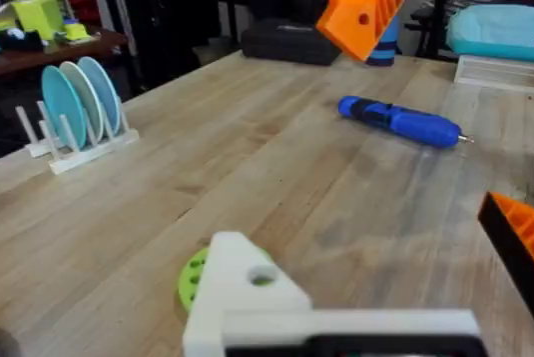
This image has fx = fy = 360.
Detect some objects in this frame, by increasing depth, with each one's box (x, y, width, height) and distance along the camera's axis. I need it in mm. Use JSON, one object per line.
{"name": "green round plastic disc", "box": [178, 248, 93, 64], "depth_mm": 333}
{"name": "small plate", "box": [60, 61, 44, 81], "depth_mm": 491}
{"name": "white plastic stand", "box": [16, 101, 123, 73], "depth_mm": 494}
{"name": "small plate", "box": [42, 66, 44, 83], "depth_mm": 504}
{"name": "small plate", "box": [78, 57, 43, 77], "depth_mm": 510}
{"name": "blue electric screwdriver", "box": [338, 96, 135, 52], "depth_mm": 536}
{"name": "blue cylindrical can", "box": [365, 16, 33, 50], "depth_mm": 844}
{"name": "black case", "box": [242, 19, 98, 46], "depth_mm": 848}

